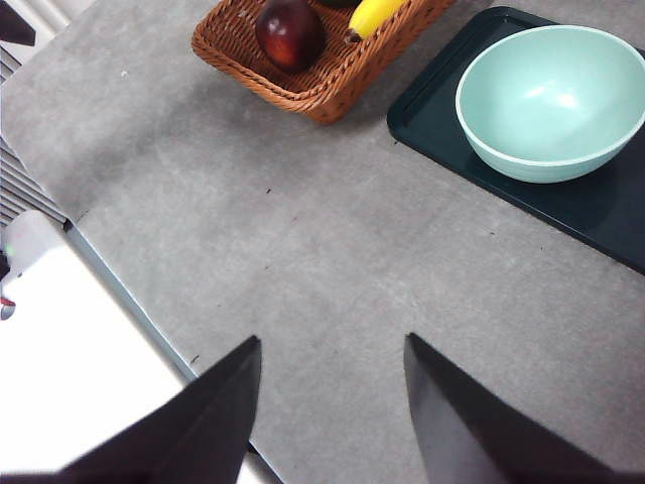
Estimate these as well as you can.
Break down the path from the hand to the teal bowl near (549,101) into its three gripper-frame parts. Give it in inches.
Roughly 6.8 in right, 1.7 in up and 10.7 in forward.
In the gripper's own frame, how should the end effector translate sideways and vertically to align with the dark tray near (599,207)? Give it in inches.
Aligning the claw with the dark tray near (599,207) in the gripper's own frame takes 7.3 in right and 0.8 in down.
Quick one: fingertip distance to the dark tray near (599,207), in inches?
10.8 in from the fingertips.
